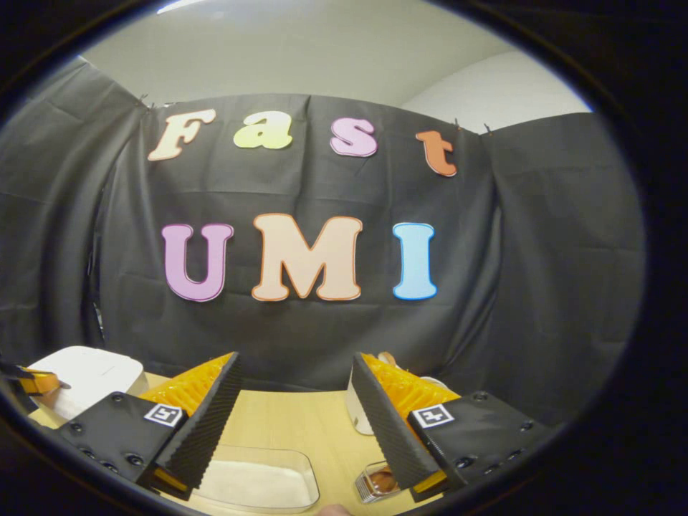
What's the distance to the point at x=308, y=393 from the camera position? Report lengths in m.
About 0.601m
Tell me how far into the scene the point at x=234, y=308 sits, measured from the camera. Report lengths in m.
About 0.680m
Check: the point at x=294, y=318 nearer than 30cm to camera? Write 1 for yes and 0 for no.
0
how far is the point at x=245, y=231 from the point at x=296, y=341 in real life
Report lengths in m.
About 0.456m
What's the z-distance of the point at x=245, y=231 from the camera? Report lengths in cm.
About 69.9cm
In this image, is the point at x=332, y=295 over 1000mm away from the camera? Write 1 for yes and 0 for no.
0
